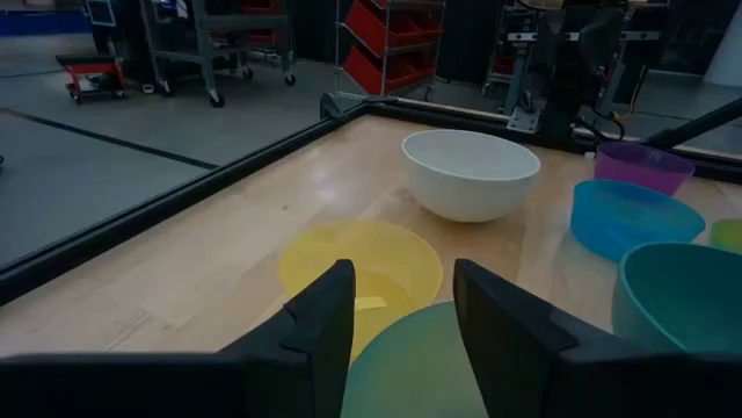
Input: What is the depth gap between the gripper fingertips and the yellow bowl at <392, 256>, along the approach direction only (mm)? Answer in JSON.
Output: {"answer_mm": 198}
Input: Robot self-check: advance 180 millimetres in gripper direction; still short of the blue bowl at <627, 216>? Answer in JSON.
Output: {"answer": true}
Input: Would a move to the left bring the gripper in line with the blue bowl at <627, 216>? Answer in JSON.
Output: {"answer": false}
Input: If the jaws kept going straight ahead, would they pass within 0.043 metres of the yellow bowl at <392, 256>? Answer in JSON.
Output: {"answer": false}
